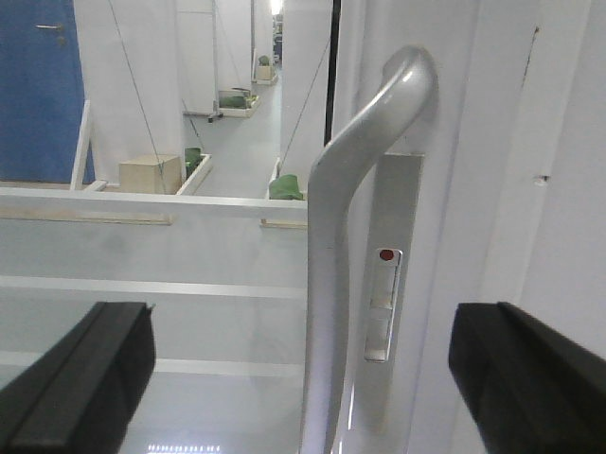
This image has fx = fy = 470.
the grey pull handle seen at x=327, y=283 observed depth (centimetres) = 29.0
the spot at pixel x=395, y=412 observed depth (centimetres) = 36.1
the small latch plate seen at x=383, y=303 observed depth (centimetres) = 32.8
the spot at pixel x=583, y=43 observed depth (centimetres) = 26.7
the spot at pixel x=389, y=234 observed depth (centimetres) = 30.8
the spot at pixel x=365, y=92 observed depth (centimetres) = 27.4
